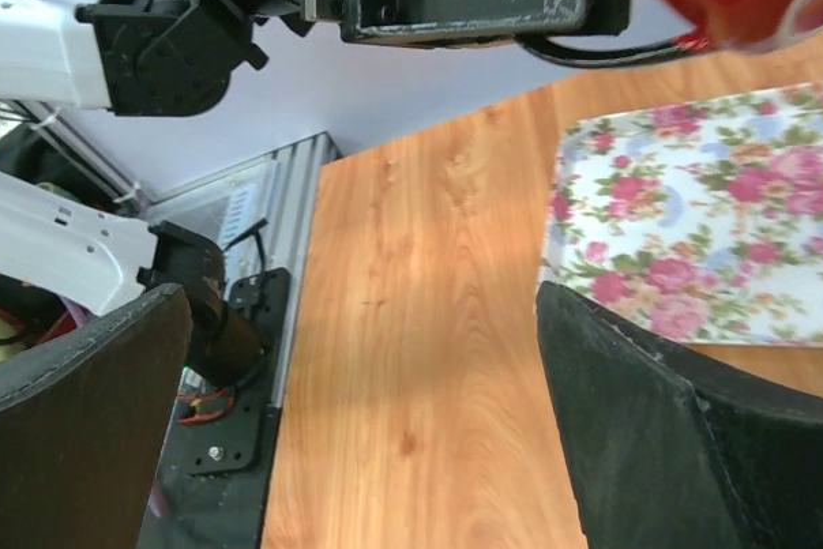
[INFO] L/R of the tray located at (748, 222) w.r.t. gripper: Right.
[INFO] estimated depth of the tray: 39.0 cm.
